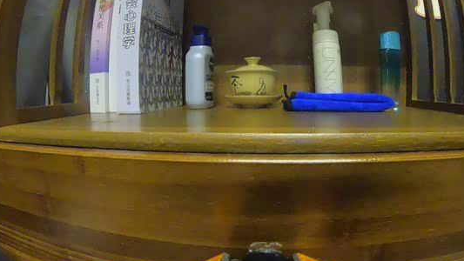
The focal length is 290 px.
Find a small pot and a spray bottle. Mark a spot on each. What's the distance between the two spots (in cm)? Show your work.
Small pot: at (250, 79), depth ≈ 39.5 cm
Spray bottle: at (327, 49), depth ≈ 41.9 cm
Gap in the image plane ≈ 13.6 cm
Depth gap = 41.9 - 39.5 = 2.4 cm
Distance = √(gap in the image plane² + depth gap²) = √(13.6² + 2.4²) = 13.8 cm
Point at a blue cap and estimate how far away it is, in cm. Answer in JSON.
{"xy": [389, 38], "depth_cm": 39.6}
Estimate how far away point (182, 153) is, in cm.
18.0
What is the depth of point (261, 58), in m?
0.51
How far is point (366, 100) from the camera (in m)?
0.35
